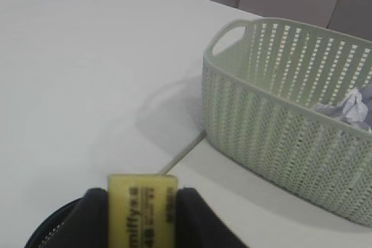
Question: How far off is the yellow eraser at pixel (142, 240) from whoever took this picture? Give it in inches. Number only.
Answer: 4.3

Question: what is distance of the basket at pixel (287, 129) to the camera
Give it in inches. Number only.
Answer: 11.6

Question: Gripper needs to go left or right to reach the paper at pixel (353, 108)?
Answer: right

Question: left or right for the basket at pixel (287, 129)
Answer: right

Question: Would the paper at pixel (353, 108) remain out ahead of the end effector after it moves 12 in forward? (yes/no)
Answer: no

